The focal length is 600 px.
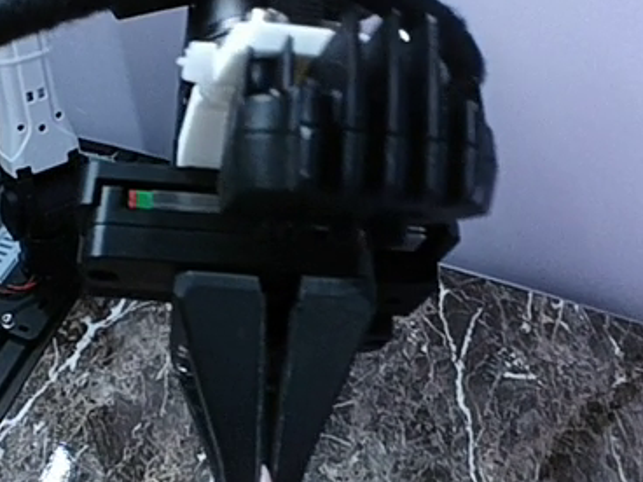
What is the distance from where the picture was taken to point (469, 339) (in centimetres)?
61.5

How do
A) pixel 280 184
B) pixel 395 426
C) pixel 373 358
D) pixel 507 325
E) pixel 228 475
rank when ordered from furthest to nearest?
pixel 507 325 > pixel 373 358 > pixel 395 426 > pixel 228 475 > pixel 280 184

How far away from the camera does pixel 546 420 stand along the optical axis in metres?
0.557

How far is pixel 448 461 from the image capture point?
505mm

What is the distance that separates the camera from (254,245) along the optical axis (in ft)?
0.455

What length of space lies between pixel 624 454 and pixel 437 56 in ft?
1.991

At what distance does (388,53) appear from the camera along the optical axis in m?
0.068

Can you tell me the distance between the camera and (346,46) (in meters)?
0.069

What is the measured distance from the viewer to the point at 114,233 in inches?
5.15

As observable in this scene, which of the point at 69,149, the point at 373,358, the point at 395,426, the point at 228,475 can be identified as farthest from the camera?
the point at 373,358

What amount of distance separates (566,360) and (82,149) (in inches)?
25.46

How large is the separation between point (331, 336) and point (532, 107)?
0.537 metres

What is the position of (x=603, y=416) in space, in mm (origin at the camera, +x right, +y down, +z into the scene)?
(304, 181, 573)

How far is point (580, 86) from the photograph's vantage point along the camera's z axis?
0.573 meters

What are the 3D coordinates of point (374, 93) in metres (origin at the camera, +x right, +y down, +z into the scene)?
(0.007, -0.017, 0.070)

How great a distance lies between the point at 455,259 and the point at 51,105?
1.645ft

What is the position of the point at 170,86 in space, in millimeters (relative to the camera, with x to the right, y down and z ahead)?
(-175, -183, 673)

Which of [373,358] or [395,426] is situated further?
[373,358]

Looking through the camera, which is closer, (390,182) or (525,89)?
(390,182)

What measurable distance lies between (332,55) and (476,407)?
539mm

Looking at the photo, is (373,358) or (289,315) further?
(373,358)

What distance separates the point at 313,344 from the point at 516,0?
50.8cm

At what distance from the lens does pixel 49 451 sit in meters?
0.434
